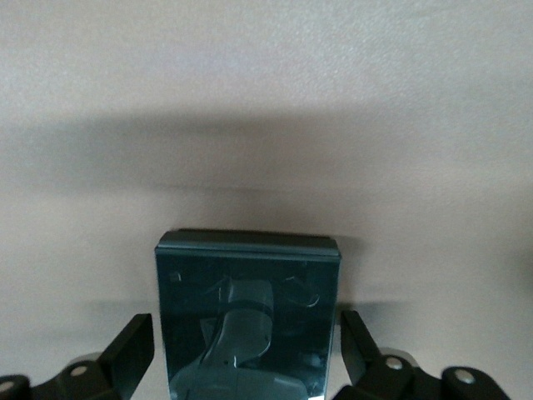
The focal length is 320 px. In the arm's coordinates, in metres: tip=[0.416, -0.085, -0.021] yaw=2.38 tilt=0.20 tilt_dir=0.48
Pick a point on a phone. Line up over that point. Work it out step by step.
Phone: pixel (247, 322)
Where the gripper would land: (247, 318)
Gap right in the image ≈ 0.005 m
Gap up in the image ≈ 0.021 m
Image right, in the arm's axes = (cos(yaw), sin(yaw)) = (cos(2.38), sin(2.38)) = (-0.724, 0.690)
Image up, in the arm's axes = (-sin(yaw), cos(yaw)) = (-0.690, -0.724)
Move = gap right × image right + gap up × image up = 0.005 × (-0.724, 0.690) + 0.021 × (-0.690, -0.724) = (-0.018, -0.012) m
Goal = tip + move = (0.416, -0.085) + (-0.018, -0.012) = (0.398, -0.097) m
Length of the move = √((-0.018)² + (-0.012)²) = 0.022 m
Already lined up (within 0.02 m)? 0.022 ≥ 0.02, so no
